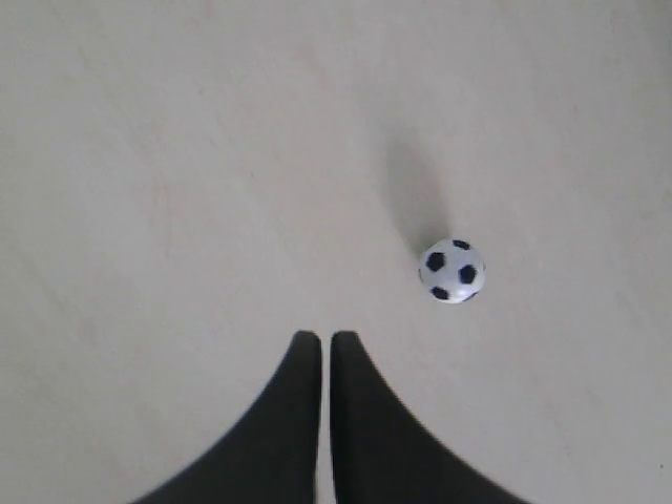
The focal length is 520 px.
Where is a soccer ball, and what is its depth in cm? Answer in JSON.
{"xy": [452, 270], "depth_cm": 28.3}
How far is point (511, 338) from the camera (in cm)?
31.4
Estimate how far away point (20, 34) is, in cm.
24.4
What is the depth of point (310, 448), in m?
0.07
